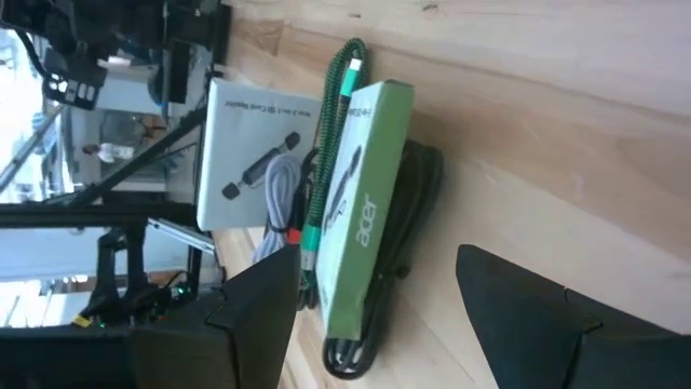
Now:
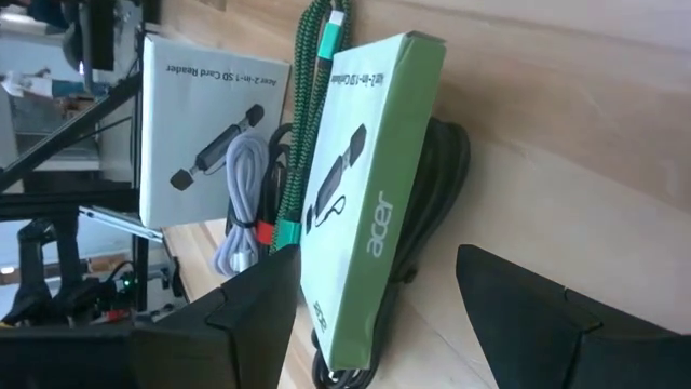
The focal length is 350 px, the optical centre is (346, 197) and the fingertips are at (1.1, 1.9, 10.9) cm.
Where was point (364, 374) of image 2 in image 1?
[362, 354]
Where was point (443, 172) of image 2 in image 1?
[421, 184]
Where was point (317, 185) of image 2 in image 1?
[332, 196]
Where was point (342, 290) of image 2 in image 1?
[338, 270]
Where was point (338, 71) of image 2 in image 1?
[352, 106]
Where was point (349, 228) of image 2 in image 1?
[345, 224]
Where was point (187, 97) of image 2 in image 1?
[239, 126]
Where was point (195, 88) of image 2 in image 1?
[246, 118]
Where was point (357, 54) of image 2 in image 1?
[363, 93]
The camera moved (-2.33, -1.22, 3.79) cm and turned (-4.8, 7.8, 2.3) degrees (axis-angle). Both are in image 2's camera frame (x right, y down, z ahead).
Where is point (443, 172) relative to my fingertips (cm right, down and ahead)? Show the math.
In image 1: (421, 184)
Lens distortion: small
Corrected for the turn = (421, 184) rotated by (4.8, -7.8, -2.3) degrees = (371, 153)
Parallax in x = 371 - 443 = -72 px
Pixels from centre = 371 - 346 = 25 px
Depth = (focal length * move right - pixels from centre * move ahead) / parallax = (350 * (-2.33) - 25 * 3.79) / (-72) = (-815.5 - 94.75) / (-72) = -910.25 / (-72) = 12.6 cm
Right of the camera = (x - centre x) * depth / focal length = (443 - 346) * 12.6 / 350 = 3.5 cm
Down from the camera = (y - centre y) * depth / focal length = (172 - 197) * 12.6 / 350 = -0.9 cm
From the fingertips = (right, down, depth) - fingertips = (3.5, -0.9, 12.6) - (1.1, 1.9, 10.9) = (2.4, -2.8, 1.7) cm
Between the fingers? no
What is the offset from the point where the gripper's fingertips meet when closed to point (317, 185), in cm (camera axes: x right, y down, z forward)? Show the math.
In image 1: (332, 196)
Lens distortion: small
Corrected for the turn = (332, 196) rotated by (4.8, -7.8, -2.3) degrees = (283, 168)
Parallax in x = 283 - 317 = -34 px
Pixels from centre = 283 - 346 = -63 px
Depth = (focal length * move right - pixels from centre * move ahead) / parallax = (350 * (-2.33) - (-63) * 3.79) / (-34) = (-815.5 - (-238.77)) / (-34) = -576.73 / (-34) = 17.0 cm
Right of the camera = (x - centre x) * depth / focal length = (317 - 346) * 17.0 / 350 = -1.4 cm
Down from the camera = (y - centre y) * depth / focal length = (185 - 197) * 17.0 / 350 = -0.6 cm
From the fingertips = (right, down, depth) - fingertips = (-1.4, -0.6, 17.0) - (1.1, 1.9, 10.9) = (-2.5, -2.5, 6.1) cm
Between the fingers? no
